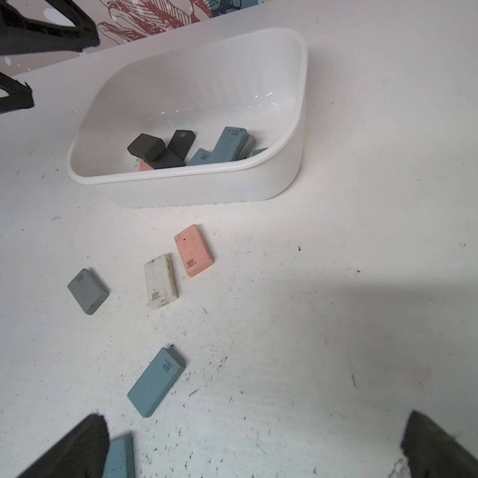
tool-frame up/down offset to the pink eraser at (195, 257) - 4 cm down
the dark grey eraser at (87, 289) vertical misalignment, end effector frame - 8 cm down
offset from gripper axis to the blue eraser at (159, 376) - 8 cm left and 10 cm down
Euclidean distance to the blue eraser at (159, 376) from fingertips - 17 cm
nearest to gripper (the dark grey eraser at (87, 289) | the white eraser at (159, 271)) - the white eraser
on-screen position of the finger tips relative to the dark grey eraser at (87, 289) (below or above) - below
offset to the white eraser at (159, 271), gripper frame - 9 cm left, 5 cm down and 19 cm forward
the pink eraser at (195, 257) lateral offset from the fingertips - 6 cm left
